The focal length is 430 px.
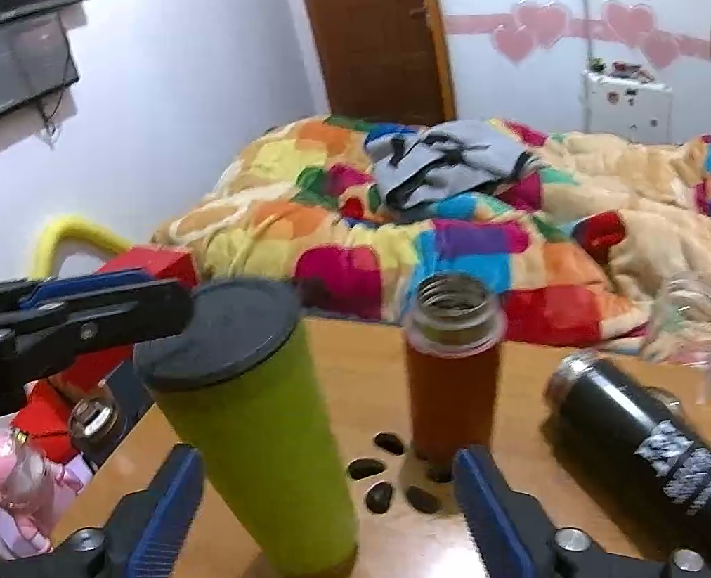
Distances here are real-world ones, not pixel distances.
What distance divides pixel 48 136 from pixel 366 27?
2126mm

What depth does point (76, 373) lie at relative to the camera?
0.531 metres

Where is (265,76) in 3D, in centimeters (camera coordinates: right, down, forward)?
(-50.2, -127.4, 232.1)

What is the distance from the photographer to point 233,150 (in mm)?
2111

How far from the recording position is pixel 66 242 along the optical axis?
1228mm

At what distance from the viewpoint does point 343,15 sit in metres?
2.493

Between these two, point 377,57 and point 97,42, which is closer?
point 97,42

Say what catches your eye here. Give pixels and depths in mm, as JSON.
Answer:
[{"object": "black bottle", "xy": [672, 475], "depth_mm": 186}, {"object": "orange flask", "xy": [451, 384], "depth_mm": 239}]

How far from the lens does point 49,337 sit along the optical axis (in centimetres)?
9.2

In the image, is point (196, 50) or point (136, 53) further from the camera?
point (196, 50)

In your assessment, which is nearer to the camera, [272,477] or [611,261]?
[272,477]

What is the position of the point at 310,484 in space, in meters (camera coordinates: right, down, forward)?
(-0.019, 0.084, 0.173)

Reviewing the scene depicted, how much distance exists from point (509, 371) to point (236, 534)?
259mm

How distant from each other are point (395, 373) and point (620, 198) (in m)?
0.611

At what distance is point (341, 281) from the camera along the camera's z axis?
2.040 ft

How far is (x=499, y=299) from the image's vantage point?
555 mm

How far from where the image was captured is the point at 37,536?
339 mm

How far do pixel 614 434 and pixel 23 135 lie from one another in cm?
157.7
